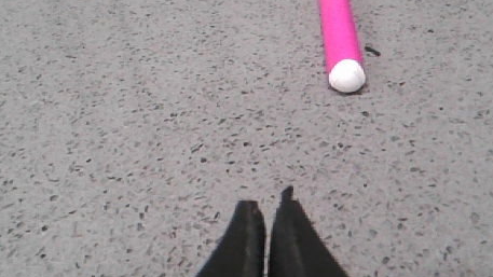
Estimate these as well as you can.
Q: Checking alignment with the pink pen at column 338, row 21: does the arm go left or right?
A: Right
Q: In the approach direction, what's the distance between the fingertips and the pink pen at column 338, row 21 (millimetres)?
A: 155mm
